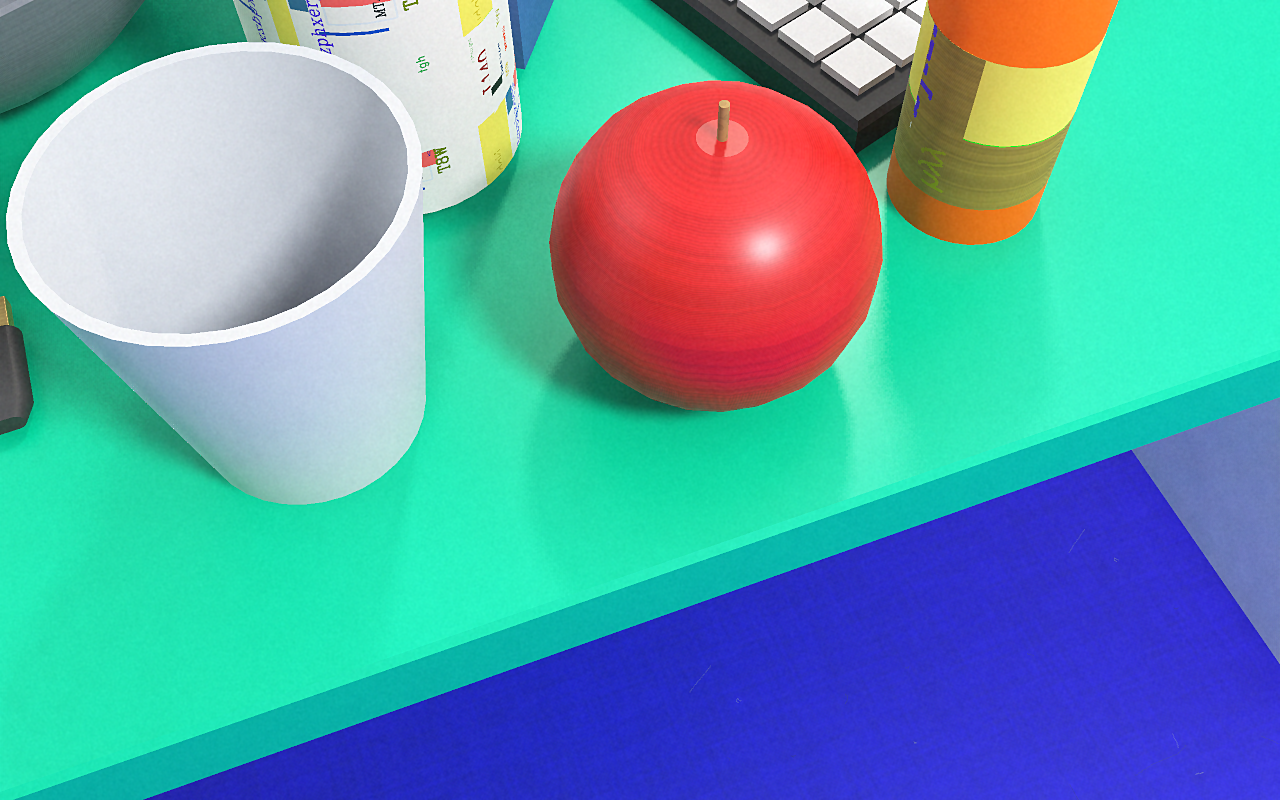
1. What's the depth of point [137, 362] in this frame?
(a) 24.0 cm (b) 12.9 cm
(a) 24.0 cm
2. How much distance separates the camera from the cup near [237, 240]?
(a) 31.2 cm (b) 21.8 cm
(a) 31.2 cm
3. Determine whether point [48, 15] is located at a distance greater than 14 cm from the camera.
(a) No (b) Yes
(b) Yes
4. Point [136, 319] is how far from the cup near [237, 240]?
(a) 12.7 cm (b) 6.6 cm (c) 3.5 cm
(c) 3.5 cm
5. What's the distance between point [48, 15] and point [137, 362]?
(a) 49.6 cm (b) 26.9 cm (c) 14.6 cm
(c) 14.6 cm
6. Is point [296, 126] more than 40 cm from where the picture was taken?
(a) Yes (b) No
(b) No
